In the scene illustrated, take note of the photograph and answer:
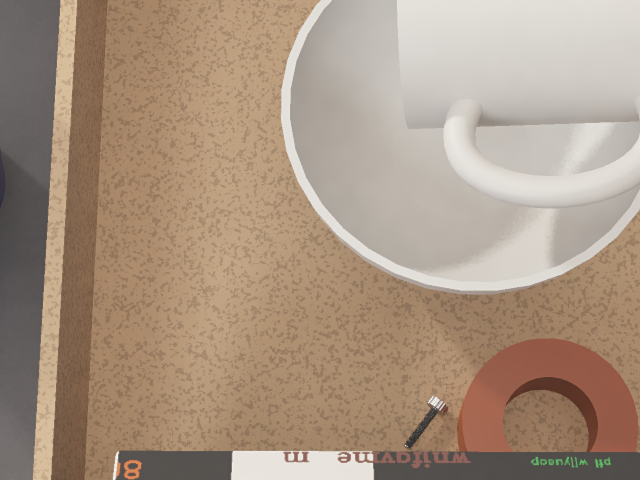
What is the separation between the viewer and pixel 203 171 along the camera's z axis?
1.934ft

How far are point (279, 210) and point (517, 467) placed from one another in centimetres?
15.5

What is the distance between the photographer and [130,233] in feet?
1.908

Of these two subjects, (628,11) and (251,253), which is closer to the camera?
(628,11)

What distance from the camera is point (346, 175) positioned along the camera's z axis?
0.577 metres

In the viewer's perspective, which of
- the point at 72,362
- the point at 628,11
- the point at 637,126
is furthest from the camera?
the point at 637,126

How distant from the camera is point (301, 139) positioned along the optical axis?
55.8cm

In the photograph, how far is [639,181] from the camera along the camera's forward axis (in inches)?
19.27

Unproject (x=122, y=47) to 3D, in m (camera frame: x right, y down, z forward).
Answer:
(-0.074, -0.072, 0.605)

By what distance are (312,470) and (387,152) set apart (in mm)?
156

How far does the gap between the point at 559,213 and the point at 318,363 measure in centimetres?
10.1

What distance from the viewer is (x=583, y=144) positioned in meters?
0.582

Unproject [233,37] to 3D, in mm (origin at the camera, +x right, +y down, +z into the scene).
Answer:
(-32, -76, 606)

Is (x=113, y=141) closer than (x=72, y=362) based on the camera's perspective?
No

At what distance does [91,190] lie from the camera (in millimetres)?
568

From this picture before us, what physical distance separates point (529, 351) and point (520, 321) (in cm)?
2.5

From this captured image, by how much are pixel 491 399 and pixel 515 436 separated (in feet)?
0.076

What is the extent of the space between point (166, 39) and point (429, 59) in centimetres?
14.2

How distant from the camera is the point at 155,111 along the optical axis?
0.597m

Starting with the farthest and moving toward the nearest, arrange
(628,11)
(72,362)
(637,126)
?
1. (637,126)
2. (72,362)
3. (628,11)

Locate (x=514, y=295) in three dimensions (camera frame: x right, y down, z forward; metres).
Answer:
(0.069, 0.020, 0.575)

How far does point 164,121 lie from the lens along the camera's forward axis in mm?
595
